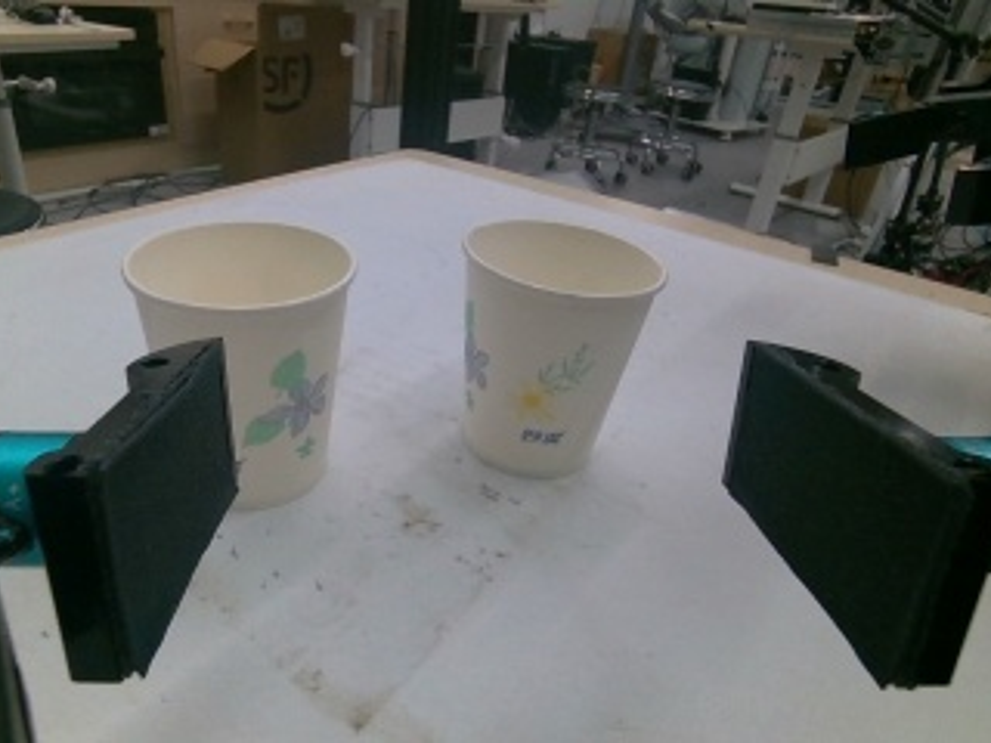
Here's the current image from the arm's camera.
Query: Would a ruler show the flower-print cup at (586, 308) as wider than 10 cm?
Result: no
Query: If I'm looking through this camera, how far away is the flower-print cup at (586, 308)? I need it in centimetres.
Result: 21.0 cm
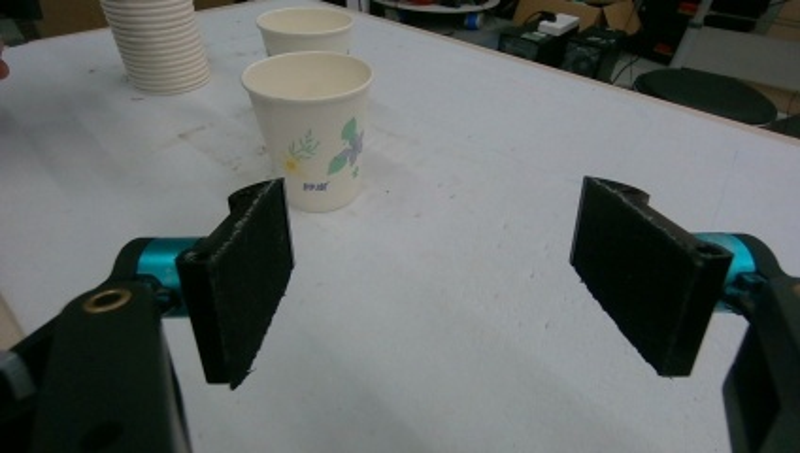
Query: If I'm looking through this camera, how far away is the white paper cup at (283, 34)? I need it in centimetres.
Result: 28.9 cm
